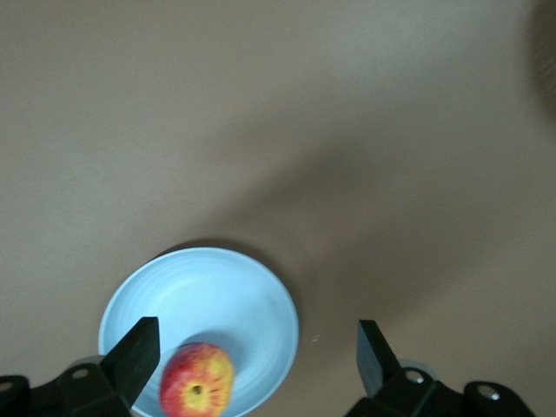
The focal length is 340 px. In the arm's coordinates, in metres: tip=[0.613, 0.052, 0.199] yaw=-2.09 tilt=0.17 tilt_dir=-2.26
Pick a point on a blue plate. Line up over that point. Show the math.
Blue plate: at (209, 294)
Going straight down, the gripper lands at: (241, 253)
Gap right in the image ≈ -0.034 m
Gap up in the image ≈ -0.047 m
Image right, in the arm's axes = (cos(yaw), sin(yaw)) = (cos(-2.09), sin(-2.09)) = (-0.496, -0.868)
Image up, in the arm's axes = (-sin(yaw), cos(yaw)) = (0.868, -0.496)
Move = gap right × image right + gap up × image up = -0.034 × (-0.496, -0.868) + (-0.047) × (0.868, -0.496) = (-0.024, 0.053) m
Goal = tip + move = (0.613, 0.052) + (-0.024, 0.053) = (0.589, 0.105) m
Length of the move = √((-0.024)² + 0.053²) = 0.058 m
Lined up before the move (within 0.02 m)? 0.058 ≥ 0.02, so no
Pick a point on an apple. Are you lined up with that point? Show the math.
Apple: at (197, 375)
Going straight down, the gripper lands at: (241, 253)
Gap right in the image ≈ -0.045 m
Gap up in the image ≈ -0.106 m
Image right, in the arm's axes = (cos(yaw), sin(yaw)) = (cos(-2.09), sin(-2.09)) = (-0.496, -0.868)
Image up, in the arm's axes = (-sin(yaw), cos(yaw)) = (0.868, -0.496)
Move = gap right × image right + gap up × image up = -0.045 × (-0.496, -0.868) + (-0.106) × (0.868, -0.496) = (-0.070, 0.092) m
Goal = tip + move = (0.613, 0.052) + (-0.070, 0.092) = (0.543, 0.144) m
Length of the move = √((-0.070)² + 0.092²) = 0.116 m
Lined up (within 0.02 m)? 0.116 ≥ 0.02, so no
